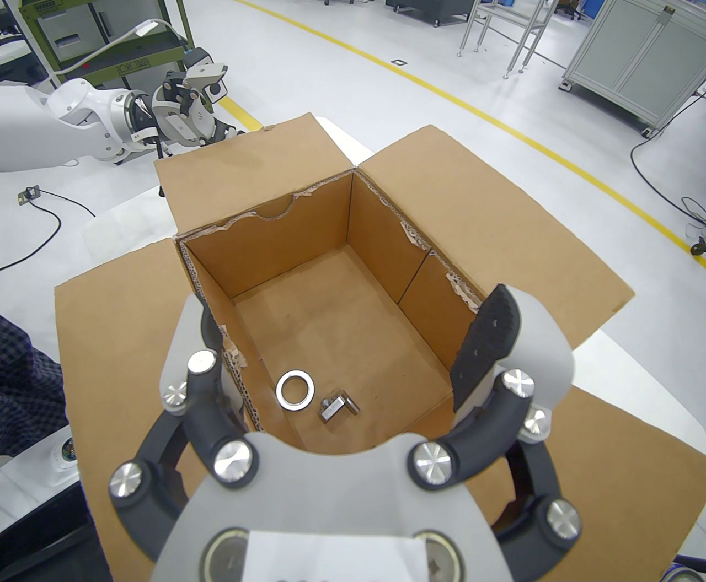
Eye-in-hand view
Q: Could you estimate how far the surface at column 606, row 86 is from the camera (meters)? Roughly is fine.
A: 1.96
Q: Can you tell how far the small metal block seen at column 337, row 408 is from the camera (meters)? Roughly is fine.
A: 0.33
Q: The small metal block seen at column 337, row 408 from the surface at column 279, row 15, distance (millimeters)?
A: 3988
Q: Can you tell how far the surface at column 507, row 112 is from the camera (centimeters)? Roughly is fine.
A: 202
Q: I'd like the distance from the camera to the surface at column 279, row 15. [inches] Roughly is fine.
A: 108
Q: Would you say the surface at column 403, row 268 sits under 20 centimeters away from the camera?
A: nope
